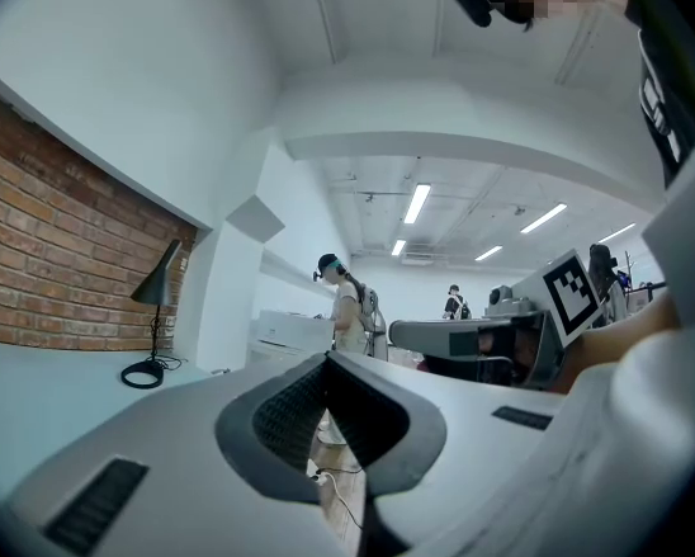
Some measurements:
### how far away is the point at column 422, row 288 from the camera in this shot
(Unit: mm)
5412 millimetres.

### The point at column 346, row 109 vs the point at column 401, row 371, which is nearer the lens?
The point at column 401, row 371.

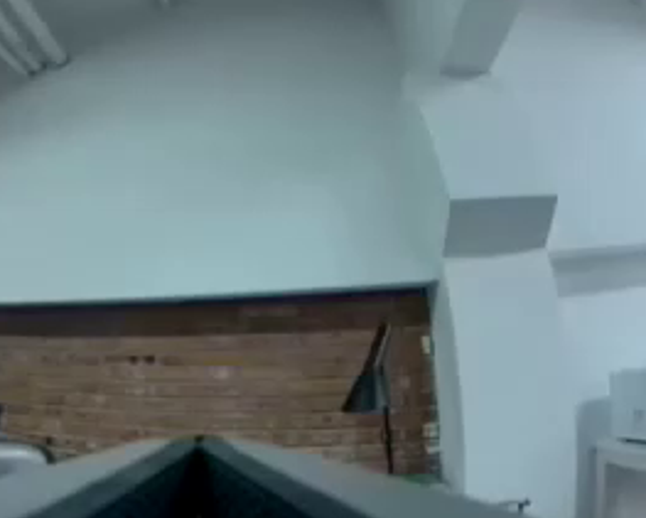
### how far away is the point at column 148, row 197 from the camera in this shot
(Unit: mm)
1284 millimetres.

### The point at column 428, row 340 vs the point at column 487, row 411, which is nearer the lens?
The point at column 487, row 411.

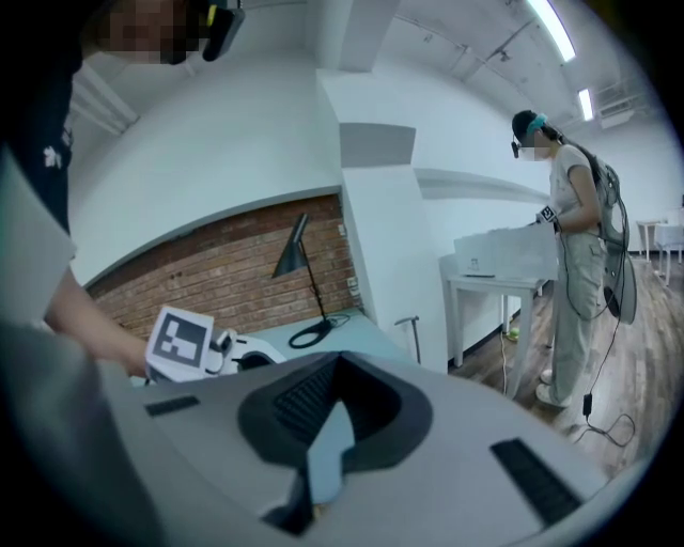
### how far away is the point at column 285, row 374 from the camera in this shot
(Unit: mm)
70 millimetres.

